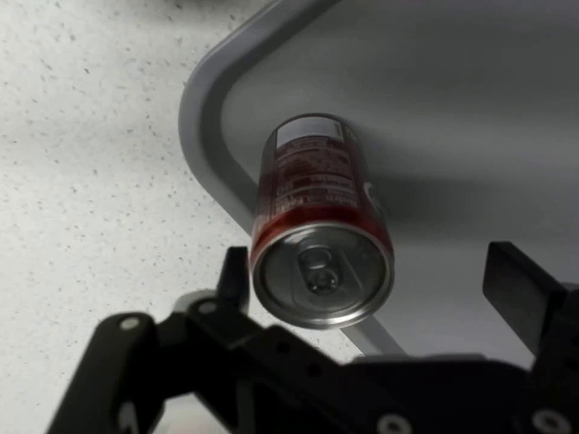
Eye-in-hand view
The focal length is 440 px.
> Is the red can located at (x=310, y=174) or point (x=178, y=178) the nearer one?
The red can located at (x=310, y=174)
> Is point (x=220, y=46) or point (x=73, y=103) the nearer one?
Point (x=220, y=46)
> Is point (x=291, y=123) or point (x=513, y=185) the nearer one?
Point (x=291, y=123)
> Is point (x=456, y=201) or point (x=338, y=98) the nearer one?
Point (x=338, y=98)
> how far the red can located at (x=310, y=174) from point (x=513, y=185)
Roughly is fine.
15 centimetres
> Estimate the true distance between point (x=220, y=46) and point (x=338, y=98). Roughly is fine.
7 centimetres
